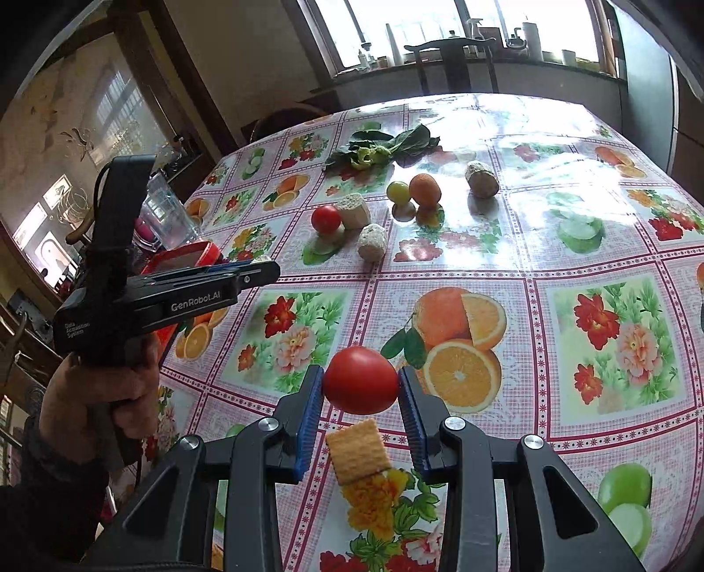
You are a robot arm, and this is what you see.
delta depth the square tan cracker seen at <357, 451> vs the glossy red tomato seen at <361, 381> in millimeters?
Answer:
~32 mm
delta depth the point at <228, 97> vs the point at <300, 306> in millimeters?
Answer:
~1072 mm
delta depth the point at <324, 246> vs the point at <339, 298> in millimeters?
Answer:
~53 mm
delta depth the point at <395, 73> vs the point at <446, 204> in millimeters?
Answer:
~814 mm
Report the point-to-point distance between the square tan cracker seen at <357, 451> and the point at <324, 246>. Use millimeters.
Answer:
~198 mm
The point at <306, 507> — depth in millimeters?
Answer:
~125 mm
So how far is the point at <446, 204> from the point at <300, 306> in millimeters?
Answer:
~175 mm
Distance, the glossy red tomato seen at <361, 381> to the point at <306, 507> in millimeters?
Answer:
~97 mm
